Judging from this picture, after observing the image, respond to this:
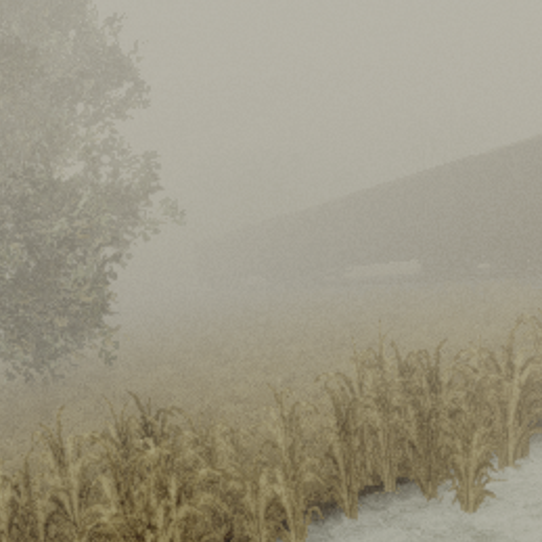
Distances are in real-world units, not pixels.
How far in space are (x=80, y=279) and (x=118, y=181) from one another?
596cm

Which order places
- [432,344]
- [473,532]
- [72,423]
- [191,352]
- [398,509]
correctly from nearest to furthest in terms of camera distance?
1. [473,532]
2. [398,509]
3. [72,423]
4. [432,344]
5. [191,352]

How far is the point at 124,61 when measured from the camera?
18.8m

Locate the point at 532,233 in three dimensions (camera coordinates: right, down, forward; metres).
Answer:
(9.11, -1.11, 25.51)

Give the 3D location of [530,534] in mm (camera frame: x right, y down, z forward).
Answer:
(2895, 3013, 7606)

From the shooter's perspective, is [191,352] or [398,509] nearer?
[398,509]

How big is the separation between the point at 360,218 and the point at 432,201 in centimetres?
587

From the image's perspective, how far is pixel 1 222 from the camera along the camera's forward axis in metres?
15.7

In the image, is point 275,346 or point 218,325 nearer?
point 275,346

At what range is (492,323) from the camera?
62.6 ft

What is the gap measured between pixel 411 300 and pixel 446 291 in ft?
6.41

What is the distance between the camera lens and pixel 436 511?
833 cm

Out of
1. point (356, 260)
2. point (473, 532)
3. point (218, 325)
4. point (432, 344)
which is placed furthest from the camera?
point (356, 260)

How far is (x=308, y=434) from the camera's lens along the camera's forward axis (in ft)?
35.0

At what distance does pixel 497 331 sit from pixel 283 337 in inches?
290

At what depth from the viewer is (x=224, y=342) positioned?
24.3m

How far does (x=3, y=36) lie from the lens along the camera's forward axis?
16.8m

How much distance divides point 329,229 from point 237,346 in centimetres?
1671

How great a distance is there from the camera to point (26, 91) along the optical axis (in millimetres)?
17973

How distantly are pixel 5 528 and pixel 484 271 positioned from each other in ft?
91.8

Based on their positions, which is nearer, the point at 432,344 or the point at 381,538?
the point at 381,538

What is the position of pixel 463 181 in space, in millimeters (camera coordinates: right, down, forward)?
(7653, -3419, 29308)
